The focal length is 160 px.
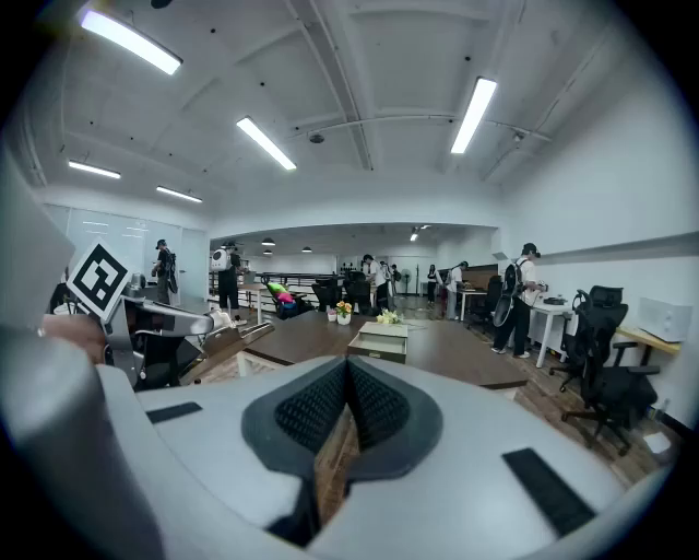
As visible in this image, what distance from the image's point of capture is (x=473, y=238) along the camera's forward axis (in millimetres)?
3765

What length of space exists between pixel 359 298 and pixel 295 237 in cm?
349.5

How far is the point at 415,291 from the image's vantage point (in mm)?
4992

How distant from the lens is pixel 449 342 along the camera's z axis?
741 mm

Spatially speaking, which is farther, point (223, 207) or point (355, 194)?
point (223, 207)

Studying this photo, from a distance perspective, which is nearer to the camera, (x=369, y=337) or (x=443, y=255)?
(x=369, y=337)

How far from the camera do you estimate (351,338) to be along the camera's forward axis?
815 millimetres

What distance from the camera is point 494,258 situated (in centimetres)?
296.5

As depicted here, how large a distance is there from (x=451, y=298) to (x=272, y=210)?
4.953m

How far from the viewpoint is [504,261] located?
2.621 metres

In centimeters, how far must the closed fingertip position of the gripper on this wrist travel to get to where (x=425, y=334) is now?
93.3

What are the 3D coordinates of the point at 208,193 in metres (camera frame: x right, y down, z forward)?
(-4.428, -2.592, 3.808)

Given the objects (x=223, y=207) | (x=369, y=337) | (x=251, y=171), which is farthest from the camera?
(x=223, y=207)

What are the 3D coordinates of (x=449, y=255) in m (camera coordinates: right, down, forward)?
(3.017, -0.659, 4.606)

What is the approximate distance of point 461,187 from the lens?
2744 millimetres

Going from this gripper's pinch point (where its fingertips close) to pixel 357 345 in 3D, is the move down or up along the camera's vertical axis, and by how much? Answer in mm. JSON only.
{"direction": "down", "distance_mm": 261}

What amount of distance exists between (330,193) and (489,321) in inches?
171.15

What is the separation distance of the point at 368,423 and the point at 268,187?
4.934 metres

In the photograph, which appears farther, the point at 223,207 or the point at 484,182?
the point at 223,207

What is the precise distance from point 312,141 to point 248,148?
1859 mm

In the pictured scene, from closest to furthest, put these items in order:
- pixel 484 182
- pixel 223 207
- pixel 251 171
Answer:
pixel 484 182 → pixel 251 171 → pixel 223 207

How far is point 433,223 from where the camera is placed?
298.4cm

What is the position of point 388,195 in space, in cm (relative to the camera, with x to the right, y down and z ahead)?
(76.2, -168.0, 314.6)

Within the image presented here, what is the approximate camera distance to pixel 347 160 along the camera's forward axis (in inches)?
123.03

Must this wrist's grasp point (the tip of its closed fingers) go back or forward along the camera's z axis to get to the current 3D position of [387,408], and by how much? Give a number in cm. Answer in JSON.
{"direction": "back", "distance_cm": 3.6}

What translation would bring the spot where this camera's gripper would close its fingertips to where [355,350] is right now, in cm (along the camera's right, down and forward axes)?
(2.4, 24.5, 52.5)

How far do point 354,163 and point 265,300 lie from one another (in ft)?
12.482
